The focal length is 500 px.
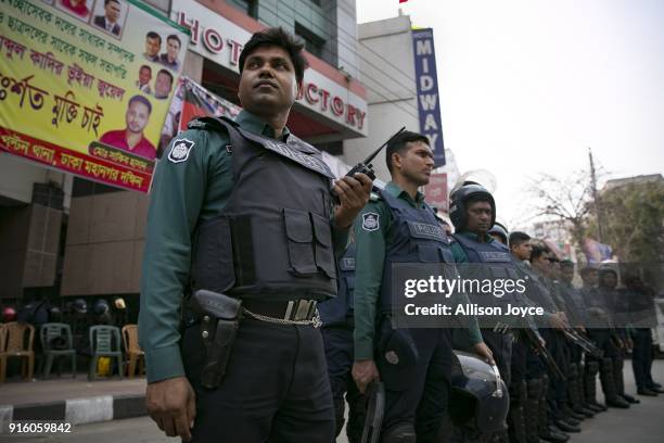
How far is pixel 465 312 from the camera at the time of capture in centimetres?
292

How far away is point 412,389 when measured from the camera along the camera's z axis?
2.42m

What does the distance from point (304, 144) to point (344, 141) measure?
54.5 ft

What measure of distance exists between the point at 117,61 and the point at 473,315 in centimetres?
596

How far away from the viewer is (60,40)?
615cm

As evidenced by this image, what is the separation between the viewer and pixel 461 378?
2754 millimetres

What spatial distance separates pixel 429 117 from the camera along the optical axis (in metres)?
16.9

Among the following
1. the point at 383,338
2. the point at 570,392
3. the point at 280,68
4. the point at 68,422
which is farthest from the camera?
the point at 570,392

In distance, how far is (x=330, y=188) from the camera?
1754 millimetres

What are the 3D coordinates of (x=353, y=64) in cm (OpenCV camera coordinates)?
(72, -530, 1681)

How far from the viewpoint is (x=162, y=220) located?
139cm

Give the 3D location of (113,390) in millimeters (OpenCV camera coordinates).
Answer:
(-2890, 2231, 6574)

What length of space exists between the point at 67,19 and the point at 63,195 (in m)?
8.28

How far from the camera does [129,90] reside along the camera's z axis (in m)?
6.79

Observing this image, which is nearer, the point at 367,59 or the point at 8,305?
the point at 8,305

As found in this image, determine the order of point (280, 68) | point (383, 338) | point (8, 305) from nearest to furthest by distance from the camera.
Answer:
point (280, 68), point (383, 338), point (8, 305)

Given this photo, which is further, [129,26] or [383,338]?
[129,26]

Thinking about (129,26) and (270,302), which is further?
(129,26)

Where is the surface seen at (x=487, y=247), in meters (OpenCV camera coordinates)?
(1.12, 0.18, 3.58)

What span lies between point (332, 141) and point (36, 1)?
37.5 feet

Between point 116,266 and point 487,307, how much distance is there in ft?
34.1

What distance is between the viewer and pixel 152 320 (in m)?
1.30

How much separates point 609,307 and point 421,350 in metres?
5.78
